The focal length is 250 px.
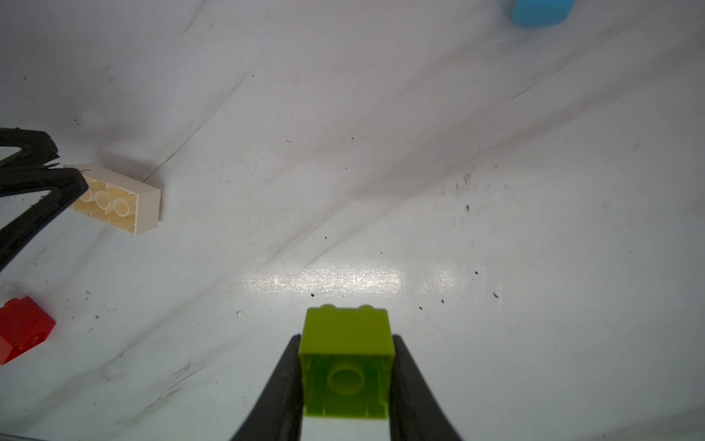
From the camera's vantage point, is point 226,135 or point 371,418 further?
point 226,135

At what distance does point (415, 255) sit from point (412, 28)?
13.7cm

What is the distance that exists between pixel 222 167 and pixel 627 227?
276mm

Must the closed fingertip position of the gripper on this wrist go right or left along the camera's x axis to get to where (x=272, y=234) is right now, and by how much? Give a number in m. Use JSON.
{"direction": "left", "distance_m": 0.057}

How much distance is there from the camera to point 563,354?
0.18 m

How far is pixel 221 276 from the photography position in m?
0.21

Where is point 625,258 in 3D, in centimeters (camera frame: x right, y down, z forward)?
(18.2, 2.8, 15.9)

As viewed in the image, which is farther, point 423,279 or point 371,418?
point 423,279

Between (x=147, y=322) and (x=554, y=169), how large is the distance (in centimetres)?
34.9

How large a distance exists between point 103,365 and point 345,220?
29.7 centimetres

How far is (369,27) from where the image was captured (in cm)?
15.2

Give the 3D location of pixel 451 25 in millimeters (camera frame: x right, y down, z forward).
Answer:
(63, -103, 146)

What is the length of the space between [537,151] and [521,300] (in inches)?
3.79

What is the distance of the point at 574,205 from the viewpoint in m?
0.16

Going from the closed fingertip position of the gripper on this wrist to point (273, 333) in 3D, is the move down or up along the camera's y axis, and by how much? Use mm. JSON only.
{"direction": "down", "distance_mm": 47}

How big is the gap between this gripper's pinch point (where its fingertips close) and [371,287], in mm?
97

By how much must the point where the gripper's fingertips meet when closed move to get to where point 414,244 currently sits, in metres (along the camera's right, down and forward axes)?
(0.050, -0.029, 0.083)

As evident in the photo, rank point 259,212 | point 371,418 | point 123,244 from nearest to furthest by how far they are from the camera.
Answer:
point 371,418 → point 259,212 → point 123,244

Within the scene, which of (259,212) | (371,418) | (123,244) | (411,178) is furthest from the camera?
(123,244)

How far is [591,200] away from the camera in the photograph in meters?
0.15

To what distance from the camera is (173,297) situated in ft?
0.72

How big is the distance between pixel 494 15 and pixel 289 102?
13.2cm

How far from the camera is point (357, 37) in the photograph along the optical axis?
15.4 cm

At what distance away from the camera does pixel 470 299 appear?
7.11 inches

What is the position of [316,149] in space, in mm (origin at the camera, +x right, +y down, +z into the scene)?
(-20, -41, 173)

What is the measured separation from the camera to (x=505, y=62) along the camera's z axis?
146 millimetres

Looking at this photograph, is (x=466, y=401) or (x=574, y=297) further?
(x=466, y=401)
